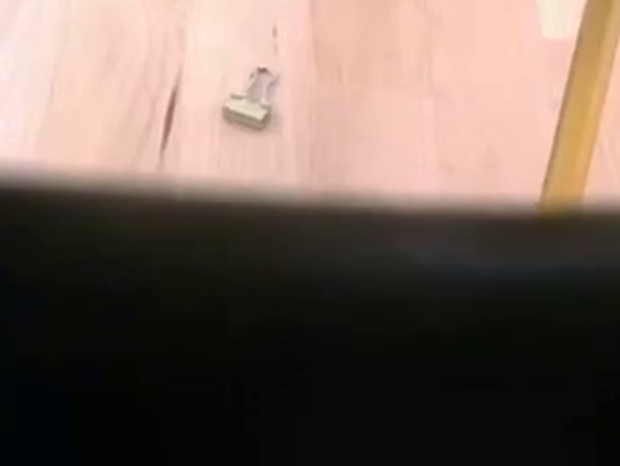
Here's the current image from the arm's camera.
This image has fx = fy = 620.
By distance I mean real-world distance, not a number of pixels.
distance from the point at 472,96 to the point at 434,178 is roughly 3.7 cm
The straight-line distance between the point at 6,115 and the point at 369,65 is 12.5 cm.
The point at 369,65 appears at a camera distance of 22.8 cm.
The depth at the point at 434,178 is 21.4 cm.
The distance between the lens and the point at 472,96 is 22.5 cm.
The point at 401,58 and the point at 92,90 sit about 10.9 cm from each other.
The distance between the lens and the point at 6,115 is 21.4 cm.
